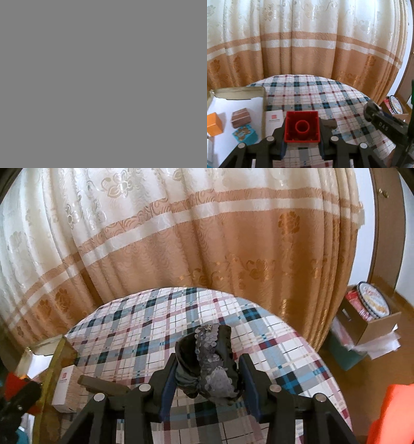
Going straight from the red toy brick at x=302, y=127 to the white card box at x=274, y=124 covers 12.1 centimetres.
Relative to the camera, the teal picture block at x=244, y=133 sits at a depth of 13.1 centimetres.
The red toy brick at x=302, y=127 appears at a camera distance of 8.8 centimetres.
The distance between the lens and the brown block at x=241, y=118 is 14.3 centimetres.
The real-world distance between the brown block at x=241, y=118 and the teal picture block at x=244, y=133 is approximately 3.2 centimetres.
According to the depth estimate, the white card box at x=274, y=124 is 18.0 centimetres from the camera.
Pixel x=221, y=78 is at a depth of 40.5 centimetres.
